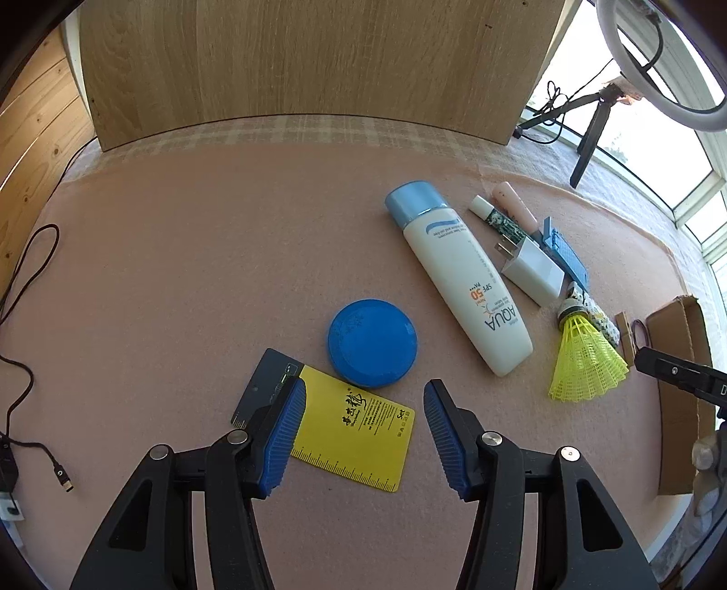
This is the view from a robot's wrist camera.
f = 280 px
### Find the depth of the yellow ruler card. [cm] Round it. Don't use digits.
Fourteen centimetres.

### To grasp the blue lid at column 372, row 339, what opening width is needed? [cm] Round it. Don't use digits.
Five centimetres.

